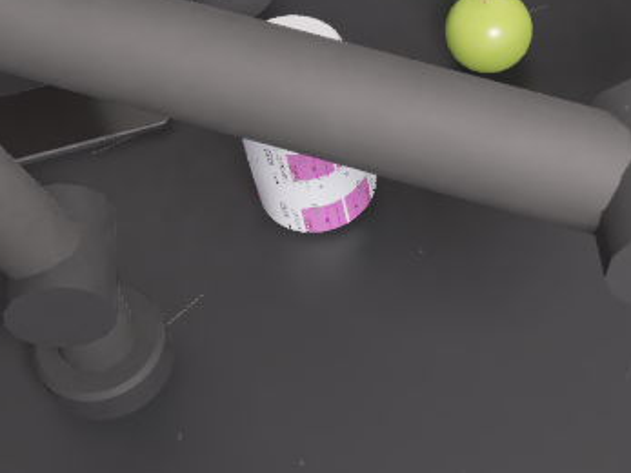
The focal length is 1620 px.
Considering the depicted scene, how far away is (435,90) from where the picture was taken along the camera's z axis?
70.6 cm

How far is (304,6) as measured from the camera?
1.28 m

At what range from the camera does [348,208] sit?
1.14 metres

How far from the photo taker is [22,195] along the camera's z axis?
0.94 metres

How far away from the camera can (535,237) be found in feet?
3.70
